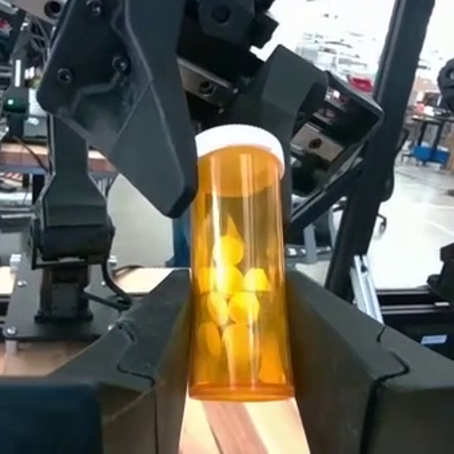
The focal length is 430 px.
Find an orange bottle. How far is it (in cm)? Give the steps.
Location: (239, 262)
Opposite edges: (242, 143), (242, 401)
Apparent span = 401 − 143 = 258 px
True span ≈ 6.1 cm
Distance from the camera = focal length × true span ÷ apparent span = 430 × 6.1 ÷ 258 = 10.2 cm
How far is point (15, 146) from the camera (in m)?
1.390
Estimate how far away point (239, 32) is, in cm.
16.1
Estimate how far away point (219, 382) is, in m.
0.089
